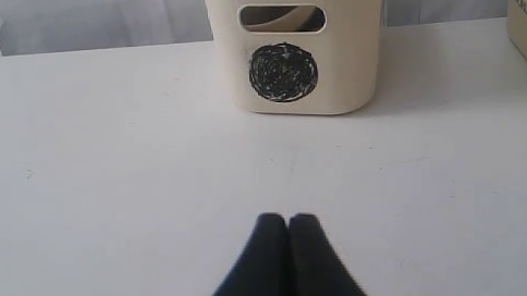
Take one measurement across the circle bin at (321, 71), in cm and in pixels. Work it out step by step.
Physical size ≈ 15.6 cm
Edge pixels: (208, 15), (379, 15)
Size in pixels = 379 − 208 = 171 px
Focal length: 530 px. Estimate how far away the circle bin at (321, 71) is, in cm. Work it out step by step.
Distance from the camera = focal length × physical size ÷ size in pixels = 530 × 15.6 ÷ 171 = 48.4 cm
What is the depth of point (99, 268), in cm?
37.3
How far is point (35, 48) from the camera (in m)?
0.816
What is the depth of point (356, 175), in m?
0.440
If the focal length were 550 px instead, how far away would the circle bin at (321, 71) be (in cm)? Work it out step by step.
Distance from the camera = focal length × physical size ÷ size in pixels = 550 × 15.6 ÷ 171 = 50.2 cm
